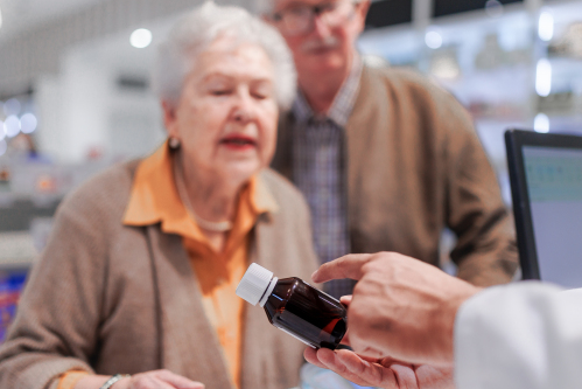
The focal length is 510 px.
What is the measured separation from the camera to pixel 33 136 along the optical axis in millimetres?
9083

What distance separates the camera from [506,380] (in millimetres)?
489

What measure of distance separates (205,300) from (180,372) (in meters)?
0.18

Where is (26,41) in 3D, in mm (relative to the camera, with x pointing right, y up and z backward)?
(-4637, 2674, -9016)

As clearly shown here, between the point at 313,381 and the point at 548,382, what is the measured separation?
0.61 m

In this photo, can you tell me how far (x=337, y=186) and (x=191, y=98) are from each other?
2.07 ft

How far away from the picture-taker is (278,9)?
5.45 feet

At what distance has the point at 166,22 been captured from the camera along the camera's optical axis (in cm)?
672

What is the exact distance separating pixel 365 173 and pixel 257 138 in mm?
486

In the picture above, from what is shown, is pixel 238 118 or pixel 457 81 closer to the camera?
pixel 238 118

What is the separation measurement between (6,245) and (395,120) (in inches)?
106

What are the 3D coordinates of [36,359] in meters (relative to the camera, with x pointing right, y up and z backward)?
(-0.53, -0.34, -1.06)

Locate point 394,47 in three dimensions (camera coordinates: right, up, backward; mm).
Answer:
(816, 1155, -4085)

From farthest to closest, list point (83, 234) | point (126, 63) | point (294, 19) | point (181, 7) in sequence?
point (126, 63), point (181, 7), point (294, 19), point (83, 234)

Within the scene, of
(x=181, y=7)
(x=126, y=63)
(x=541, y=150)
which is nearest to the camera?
(x=541, y=150)

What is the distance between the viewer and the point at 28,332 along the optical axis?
1087 mm

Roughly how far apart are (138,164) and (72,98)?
8.01 meters

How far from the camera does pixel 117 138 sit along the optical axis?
10.1 meters

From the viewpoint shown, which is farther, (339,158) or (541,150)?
(339,158)

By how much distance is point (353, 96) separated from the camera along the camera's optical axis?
1715 mm

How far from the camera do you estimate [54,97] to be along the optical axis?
28.3 ft

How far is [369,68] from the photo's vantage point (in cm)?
180

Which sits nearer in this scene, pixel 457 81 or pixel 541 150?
pixel 541 150
